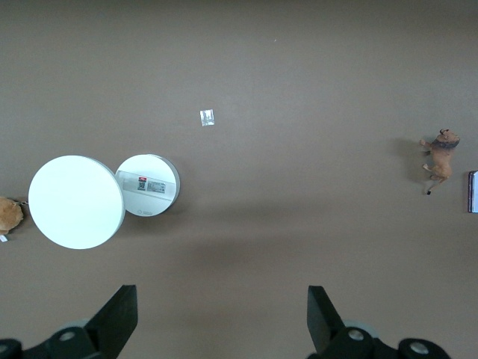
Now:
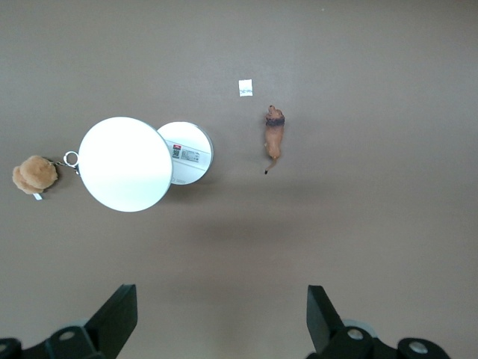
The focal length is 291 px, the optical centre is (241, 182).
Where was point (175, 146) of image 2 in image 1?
[140, 179]
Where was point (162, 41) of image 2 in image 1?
[123, 78]
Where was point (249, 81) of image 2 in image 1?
[210, 111]
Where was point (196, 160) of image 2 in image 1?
[162, 191]
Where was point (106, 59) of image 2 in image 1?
[69, 98]
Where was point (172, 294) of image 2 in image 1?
[148, 331]
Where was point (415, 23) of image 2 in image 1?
[364, 47]
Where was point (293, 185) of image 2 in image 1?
[262, 210]
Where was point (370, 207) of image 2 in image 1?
[341, 226]
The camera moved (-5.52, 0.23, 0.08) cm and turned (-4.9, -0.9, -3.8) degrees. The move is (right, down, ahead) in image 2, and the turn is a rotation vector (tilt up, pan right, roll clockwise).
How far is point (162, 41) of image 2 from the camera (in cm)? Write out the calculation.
Same point in image 1: (123, 78)
Lens distortion: small
Corrected for the turn = (123, 78) rotated by (4.9, 0.9, 3.8) degrees = (132, 42)
Shift in x = 132 − 162 = -30 px
Pixels from centre = 132 − 241 = -109 px
Depth = (focal length × move right − pixels from centre × move ahead) ÷ shift = (291 × (-5.52) − (-109) × 0.08) ÷ (-30) = (-1606.32 − (-8.72)) ÷ (-30) = -1597.6 ÷ (-30) = 53.3 cm
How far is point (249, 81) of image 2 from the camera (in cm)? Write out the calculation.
Same point in image 1: (210, 111)
Lens distortion: small
Corrected for the turn = (210, 111) rotated by (4.9, 0.9, 3.8) degrees = (220, 82)
Shift in x = 220 − 249 = -29 px
Pixels from centre = 220 − 241 = -21 px
Depth = (focal length × move right − pixels from centre × move ahead) ÷ shift = (291 × (-5.52) − (-21) × 0.08) ÷ (-29) = (-1606.32 − (-1.68)) ÷ (-29) = -1604.64 ÷ (-29) = 55.3 cm
